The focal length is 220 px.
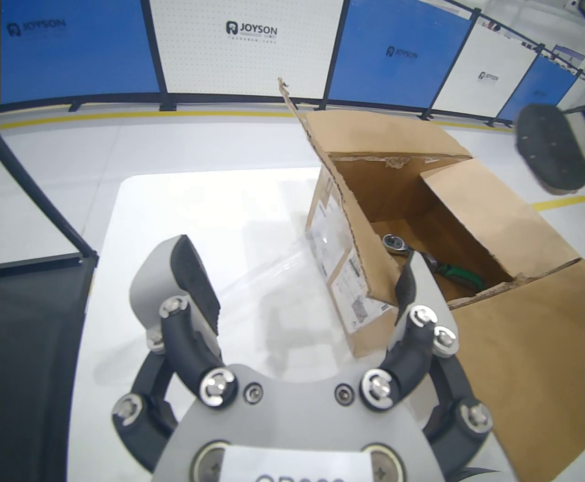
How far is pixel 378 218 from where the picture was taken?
0.459m

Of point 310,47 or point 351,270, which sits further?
point 310,47

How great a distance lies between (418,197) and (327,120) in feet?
0.780

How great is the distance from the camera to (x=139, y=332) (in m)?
0.274

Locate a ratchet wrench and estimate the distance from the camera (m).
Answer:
[396, 243], 0.408 m

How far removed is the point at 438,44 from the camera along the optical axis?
1.994 meters

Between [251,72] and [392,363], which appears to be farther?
[251,72]

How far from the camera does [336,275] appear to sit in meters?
0.318

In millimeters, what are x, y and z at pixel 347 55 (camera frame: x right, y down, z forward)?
(442, -1703, 1929)

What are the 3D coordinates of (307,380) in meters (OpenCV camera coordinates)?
(0.011, 0.179, 0.274)

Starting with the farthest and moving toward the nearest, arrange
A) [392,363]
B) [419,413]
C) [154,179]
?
[154,179], [419,413], [392,363]

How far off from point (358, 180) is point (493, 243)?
0.700ft

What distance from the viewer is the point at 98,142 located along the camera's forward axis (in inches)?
53.29

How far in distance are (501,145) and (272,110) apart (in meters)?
2.891

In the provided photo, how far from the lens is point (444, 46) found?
2.016 metres

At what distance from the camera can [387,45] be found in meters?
1.931

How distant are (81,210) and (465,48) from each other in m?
3.519

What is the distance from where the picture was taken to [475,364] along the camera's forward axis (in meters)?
0.154
